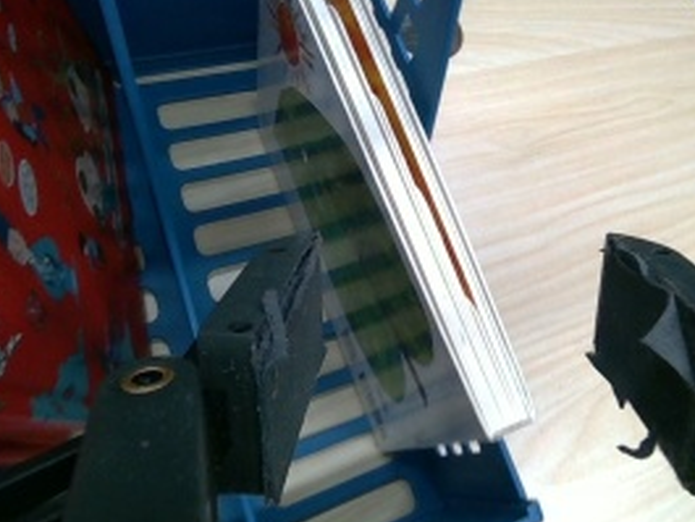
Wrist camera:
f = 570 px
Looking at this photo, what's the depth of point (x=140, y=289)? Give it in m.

0.27 m from the camera.

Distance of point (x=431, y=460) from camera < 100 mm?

Nope

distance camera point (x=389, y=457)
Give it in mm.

Somewhere near 264 mm.

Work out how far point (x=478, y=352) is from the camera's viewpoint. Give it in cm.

Looks like 15 cm.

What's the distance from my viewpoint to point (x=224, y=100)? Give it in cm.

About 31 cm from the camera.

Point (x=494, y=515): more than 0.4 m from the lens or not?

Nope

